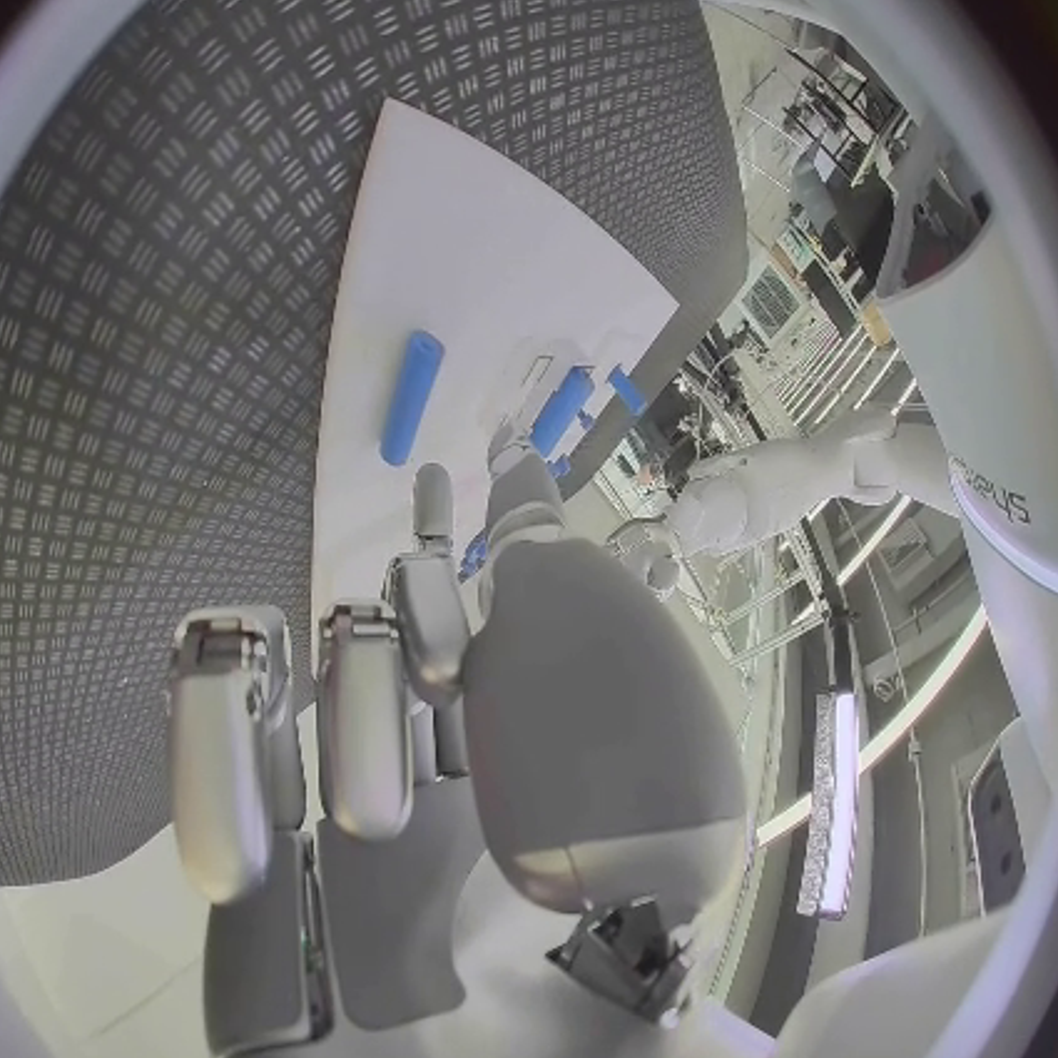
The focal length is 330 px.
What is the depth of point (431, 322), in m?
0.12
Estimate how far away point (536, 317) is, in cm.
16.3
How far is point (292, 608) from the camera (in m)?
0.21
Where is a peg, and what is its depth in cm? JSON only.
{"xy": [414, 397], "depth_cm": 12.7}
